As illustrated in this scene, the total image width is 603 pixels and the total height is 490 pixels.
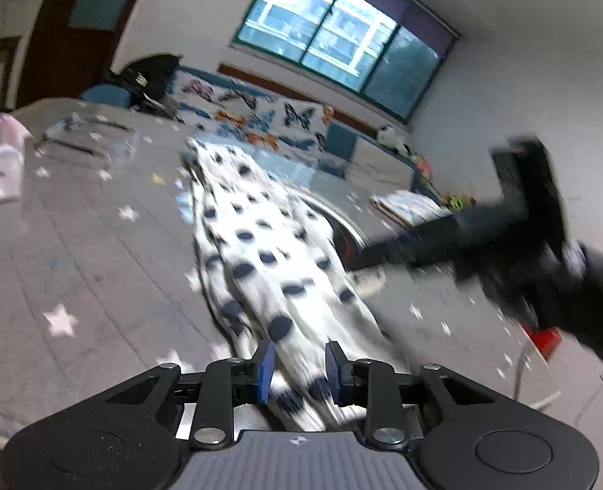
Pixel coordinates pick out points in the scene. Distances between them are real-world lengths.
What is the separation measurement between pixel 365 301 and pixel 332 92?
281.6 centimetres

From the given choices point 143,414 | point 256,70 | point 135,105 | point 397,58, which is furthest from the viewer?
point 397,58

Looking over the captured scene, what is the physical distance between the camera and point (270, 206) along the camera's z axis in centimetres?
44.7

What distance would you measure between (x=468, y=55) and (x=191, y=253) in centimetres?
355.1

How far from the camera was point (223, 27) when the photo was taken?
70.20 inches

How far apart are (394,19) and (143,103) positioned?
2.64m

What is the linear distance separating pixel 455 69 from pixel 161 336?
142.39 inches

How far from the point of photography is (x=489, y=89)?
7.295 ft

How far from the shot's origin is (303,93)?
2.60 metres

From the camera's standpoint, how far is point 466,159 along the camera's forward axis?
2.40 meters

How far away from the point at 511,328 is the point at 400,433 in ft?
2.31

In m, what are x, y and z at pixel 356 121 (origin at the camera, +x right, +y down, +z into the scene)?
(0.520, -1.181, 2.758)

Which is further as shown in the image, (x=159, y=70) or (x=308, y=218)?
(x=159, y=70)

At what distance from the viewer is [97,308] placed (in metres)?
0.19

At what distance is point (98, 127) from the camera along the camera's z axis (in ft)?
1.51

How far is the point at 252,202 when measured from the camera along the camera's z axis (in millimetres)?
431

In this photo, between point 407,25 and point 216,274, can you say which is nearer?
point 216,274

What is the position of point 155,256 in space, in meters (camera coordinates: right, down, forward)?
(-0.138, 0.008, 0.270)

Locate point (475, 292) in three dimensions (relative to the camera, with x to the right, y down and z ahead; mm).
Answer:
(406, 102, 631)

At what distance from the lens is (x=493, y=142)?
2141 mm

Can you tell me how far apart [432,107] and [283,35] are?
171.9 centimetres

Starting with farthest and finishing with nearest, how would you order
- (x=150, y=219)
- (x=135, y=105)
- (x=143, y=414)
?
(x=135, y=105) > (x=150, y=219) > (x=143, y=414)
